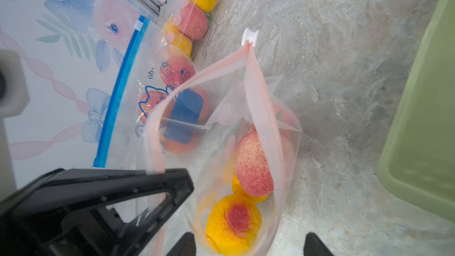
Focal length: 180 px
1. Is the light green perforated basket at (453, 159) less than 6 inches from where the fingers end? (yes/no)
No.
